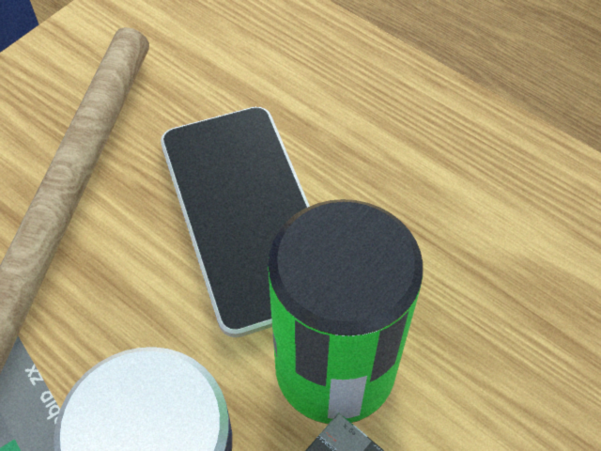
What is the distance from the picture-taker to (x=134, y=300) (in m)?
0.46

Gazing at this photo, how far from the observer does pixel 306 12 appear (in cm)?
58.5

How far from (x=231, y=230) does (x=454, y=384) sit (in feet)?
0.52

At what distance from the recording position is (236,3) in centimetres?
59.1

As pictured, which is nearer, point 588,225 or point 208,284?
point 208,284

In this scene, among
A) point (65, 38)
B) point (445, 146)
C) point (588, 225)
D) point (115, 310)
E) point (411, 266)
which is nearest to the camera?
point (411, 266)

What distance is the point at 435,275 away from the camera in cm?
46.8

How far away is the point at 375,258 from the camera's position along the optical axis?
0.33m

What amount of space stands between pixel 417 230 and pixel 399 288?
16.3 cm

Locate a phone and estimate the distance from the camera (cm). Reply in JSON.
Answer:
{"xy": [234, 208], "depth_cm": 48.4}

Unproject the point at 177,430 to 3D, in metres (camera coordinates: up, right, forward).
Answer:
(-0.099, -0.059, 0.383)

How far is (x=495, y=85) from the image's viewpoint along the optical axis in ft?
5.84

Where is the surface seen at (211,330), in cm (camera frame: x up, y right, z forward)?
(-5.9, -5.0, 44.9)

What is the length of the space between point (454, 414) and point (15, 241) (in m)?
0.26

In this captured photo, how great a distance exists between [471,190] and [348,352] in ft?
0.66

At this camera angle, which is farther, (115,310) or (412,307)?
(115,310)

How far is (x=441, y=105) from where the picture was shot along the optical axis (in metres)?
0.54

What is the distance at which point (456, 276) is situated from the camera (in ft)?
1.53
